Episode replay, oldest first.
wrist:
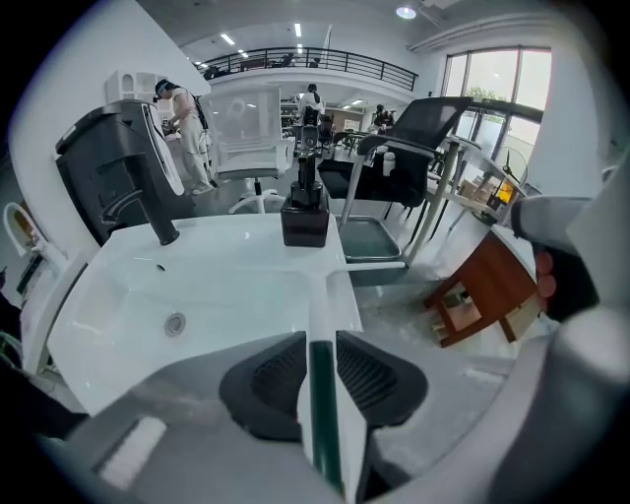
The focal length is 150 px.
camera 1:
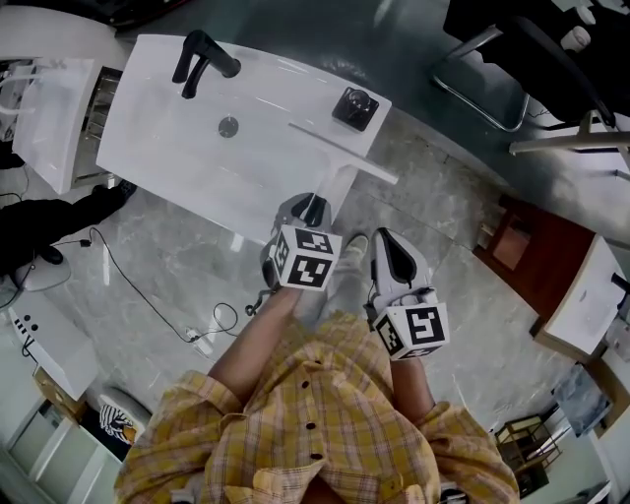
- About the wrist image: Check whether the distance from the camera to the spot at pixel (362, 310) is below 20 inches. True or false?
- False
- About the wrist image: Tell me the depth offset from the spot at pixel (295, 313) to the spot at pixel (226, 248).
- 2.2 inches
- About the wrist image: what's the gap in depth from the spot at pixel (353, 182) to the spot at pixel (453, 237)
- 27.0 inches
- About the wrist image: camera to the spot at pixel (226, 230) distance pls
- 9.8 inches
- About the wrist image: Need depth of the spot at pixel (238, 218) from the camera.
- 10.7 inches
